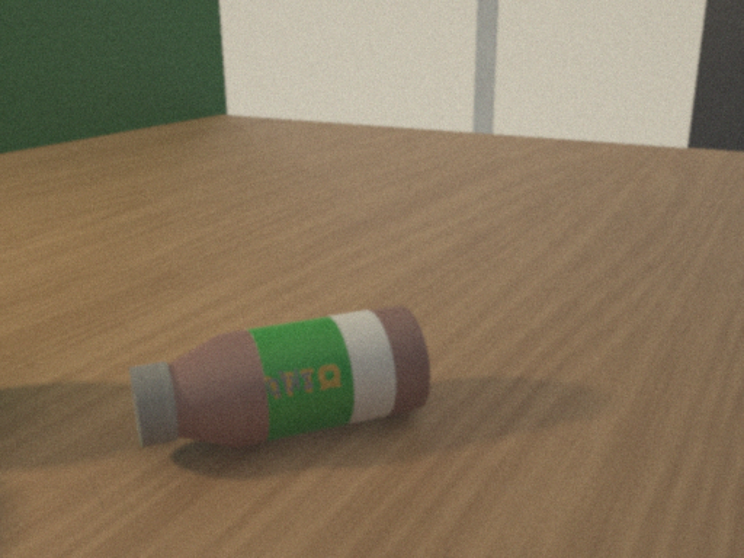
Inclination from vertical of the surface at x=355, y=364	30°
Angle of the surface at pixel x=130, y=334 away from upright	90°
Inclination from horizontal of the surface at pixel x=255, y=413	90°
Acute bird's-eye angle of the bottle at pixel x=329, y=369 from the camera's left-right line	22°
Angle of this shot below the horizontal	19°
